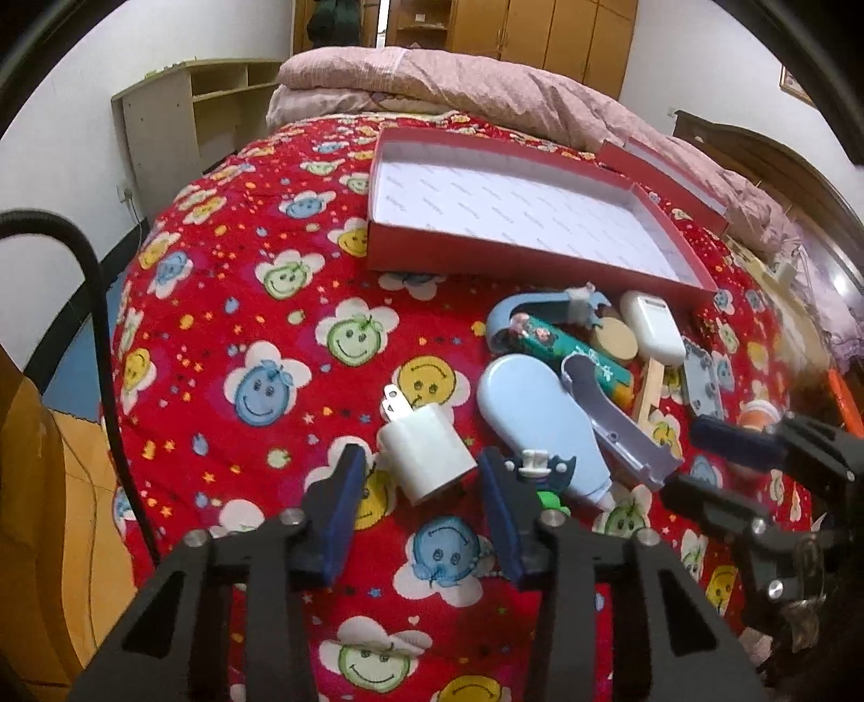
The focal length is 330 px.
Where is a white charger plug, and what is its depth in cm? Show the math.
Location: (421, 447)
Edges: (383, 458), (446, 417)
Apparent size = sqrt((446 - 383)^2 + (458 - 417)^2) = 75 px
Real size: about 2.7 cm
Depth = focal length * real size / apparent size = 330 * 2.7 / 75 = 11.9 cm
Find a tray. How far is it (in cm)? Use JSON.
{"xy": [454, 203], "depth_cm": 22.6}
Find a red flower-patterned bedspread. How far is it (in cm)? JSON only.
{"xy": [250, 288], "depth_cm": 16.2}
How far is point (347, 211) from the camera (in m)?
0.21
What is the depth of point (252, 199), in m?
0.21
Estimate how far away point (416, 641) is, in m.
0.09
